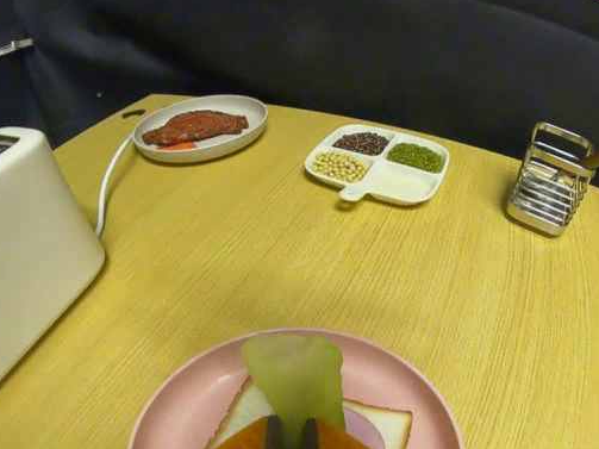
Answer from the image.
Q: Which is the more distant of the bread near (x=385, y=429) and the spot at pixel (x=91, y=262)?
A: the spot at pixel (x=91, y=262)
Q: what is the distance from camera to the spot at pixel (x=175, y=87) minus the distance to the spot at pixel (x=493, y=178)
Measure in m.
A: ~0.305 m
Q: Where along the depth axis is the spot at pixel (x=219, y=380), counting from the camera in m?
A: ~0.234 m
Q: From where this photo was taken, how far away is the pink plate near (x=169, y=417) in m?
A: ~0.203 m
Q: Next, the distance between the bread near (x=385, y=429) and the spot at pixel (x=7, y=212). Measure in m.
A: ~0.302 m
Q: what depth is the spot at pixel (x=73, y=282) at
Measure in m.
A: ~0.296 m
